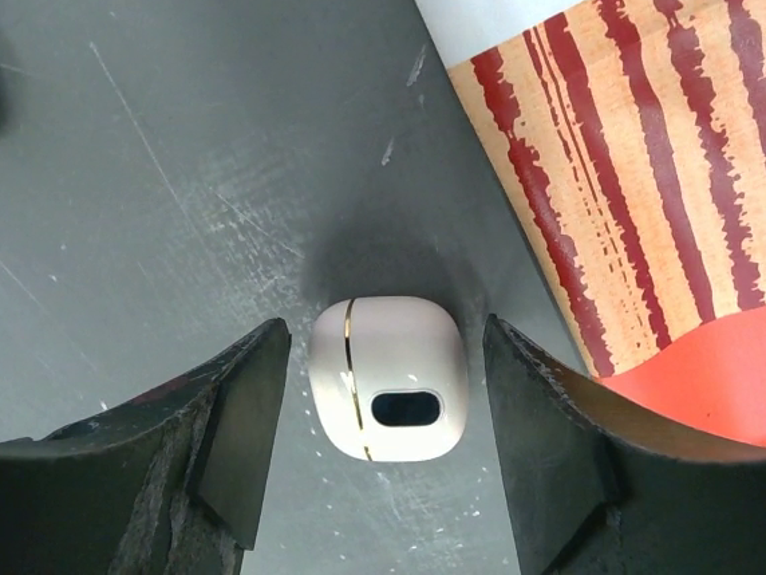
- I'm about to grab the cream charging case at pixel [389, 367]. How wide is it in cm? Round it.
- The cream charging case at pixel [389, 367]: about 4 centimetres.
